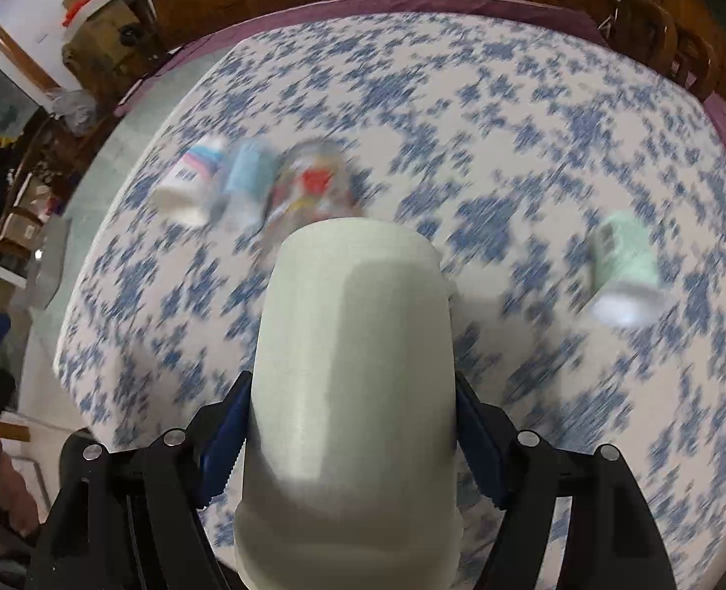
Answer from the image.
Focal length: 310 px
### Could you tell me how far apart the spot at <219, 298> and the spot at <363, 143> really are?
0.20 m

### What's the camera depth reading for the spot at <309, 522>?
That's 0.07 m.

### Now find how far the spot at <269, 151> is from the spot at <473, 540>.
About 0.35 m apart.

